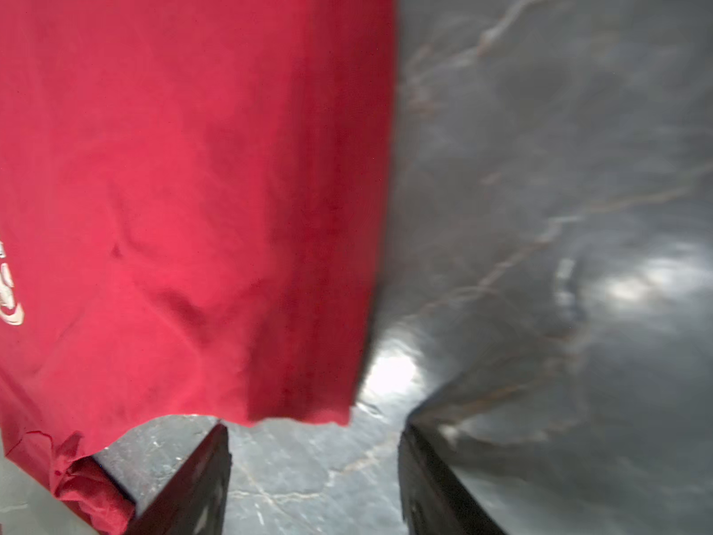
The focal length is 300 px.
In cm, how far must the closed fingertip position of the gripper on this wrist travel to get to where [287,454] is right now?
4.0

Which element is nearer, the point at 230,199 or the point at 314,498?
the point at 230,199

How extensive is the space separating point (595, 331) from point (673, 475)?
0.033m

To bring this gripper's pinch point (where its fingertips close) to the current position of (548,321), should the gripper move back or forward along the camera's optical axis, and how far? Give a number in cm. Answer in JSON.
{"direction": "back", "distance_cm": 2.1}

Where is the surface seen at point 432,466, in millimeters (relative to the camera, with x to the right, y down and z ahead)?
(18, 45, 76)

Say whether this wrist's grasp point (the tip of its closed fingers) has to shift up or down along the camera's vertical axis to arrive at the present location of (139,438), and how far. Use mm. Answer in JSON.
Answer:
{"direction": "down", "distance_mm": 54}

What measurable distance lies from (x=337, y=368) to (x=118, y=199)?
0.339ft

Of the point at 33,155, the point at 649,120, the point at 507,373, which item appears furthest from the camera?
the point at 33,155

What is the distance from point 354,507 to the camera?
0.116 metres

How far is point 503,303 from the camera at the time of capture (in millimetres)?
74

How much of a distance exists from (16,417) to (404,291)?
416mm

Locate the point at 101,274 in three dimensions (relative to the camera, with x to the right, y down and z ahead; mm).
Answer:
(-121, 3, 127)

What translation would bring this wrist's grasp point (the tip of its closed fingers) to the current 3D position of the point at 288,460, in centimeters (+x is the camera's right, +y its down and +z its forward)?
(-1.5, 2.6, 3.1)

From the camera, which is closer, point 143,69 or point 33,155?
point 143,69

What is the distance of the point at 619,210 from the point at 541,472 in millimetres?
63

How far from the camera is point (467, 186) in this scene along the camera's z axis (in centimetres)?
6.9

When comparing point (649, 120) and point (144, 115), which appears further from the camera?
point (144, 115)

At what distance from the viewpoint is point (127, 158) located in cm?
9.8

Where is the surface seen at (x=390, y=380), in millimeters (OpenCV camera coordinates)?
(9, 32, 92)

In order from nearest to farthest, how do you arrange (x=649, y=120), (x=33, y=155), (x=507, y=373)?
(x=649, y=120)
(x=507, y=373)
(x=33, y=155)

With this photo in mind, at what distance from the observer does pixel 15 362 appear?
0.217m

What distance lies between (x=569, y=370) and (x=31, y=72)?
204 mm

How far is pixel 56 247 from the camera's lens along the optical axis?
0.137 meters

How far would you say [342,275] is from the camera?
0.284 feet

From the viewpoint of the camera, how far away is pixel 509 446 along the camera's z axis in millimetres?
85

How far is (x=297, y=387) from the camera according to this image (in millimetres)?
104

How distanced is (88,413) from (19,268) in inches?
3.99
